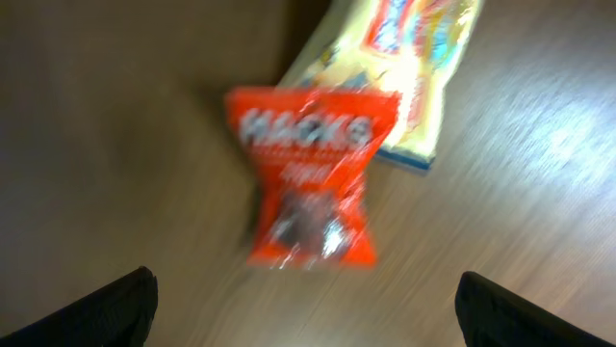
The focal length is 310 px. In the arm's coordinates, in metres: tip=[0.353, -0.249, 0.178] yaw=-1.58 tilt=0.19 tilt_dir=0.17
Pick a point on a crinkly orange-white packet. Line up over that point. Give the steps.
Crinkly orange-white packet: pixel (311, 133)
Going straight down, the gripper lands at: (312, 174)
Gap right in the image ≈ -0.001 m
Gap up in the image ≈ 0.030 m
Image right, in the arm's axes = (cos(yaw), sin(yaw)) = (cos(-1.58), sin(-1.58)) = (-0.009, -1.000)
Image up, in the arm's axes = (-sin(yaw), cos(yaw)) = (1.000, -0.009)
Move = gap right × image right + gap up × image up = -0.001 × (-0.009, -1.000) + 0.030 × (1.000, -0.009) = (0.030, 0.001) m
New position = tip + move = (0.353, -0.249) + (0.030, 0.001) = (0.383, -0.248) m
Length of the move = √(0.030² + 0.001²) = 0.030 m
Lined up before the move (within 0.02 m)? 0.030 ≥ 0.02, so no
